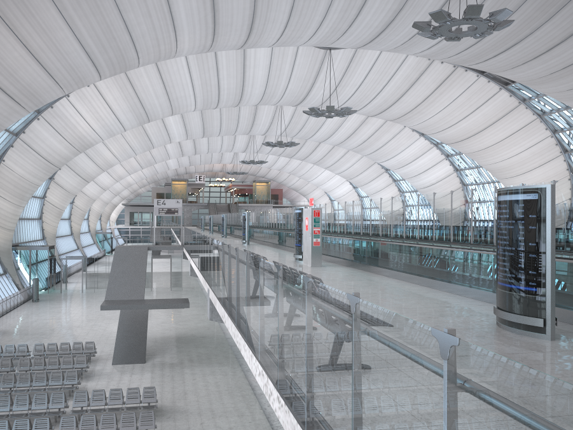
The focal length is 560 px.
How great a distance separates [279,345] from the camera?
15.4 feet

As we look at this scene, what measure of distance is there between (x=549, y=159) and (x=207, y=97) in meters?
30.5

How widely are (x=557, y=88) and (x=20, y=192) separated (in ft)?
129

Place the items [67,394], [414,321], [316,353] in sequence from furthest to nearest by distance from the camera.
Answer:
[67,394], [316,353], [414,321]

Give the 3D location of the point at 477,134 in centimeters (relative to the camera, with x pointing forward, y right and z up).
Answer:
(5082, 1716, 723)

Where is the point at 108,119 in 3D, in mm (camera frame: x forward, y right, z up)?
(43778, -13829, 7381)

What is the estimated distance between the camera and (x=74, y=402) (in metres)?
17.9

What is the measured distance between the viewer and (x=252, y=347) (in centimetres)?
617

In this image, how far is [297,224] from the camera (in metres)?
19.1

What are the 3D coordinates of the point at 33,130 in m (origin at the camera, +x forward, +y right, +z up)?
(40.61, -18.25, 6.12)

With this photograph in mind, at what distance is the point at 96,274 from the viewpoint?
49.5 m

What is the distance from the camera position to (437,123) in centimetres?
5108

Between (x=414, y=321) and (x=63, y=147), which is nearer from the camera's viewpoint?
(x=414, y=321)

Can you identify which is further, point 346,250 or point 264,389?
point 346,250

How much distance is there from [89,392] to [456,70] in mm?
36461

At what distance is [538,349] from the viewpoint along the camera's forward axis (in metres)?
6.32

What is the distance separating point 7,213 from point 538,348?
44.7 meters

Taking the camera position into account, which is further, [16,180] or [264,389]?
[16,180]

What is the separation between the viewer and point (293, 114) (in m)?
63.2

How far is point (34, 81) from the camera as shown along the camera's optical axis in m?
26.4

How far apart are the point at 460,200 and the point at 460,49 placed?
22.4 meters

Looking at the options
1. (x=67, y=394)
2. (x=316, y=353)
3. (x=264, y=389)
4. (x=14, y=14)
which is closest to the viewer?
(x=316, y=353)

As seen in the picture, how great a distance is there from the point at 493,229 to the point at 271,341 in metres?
8.97
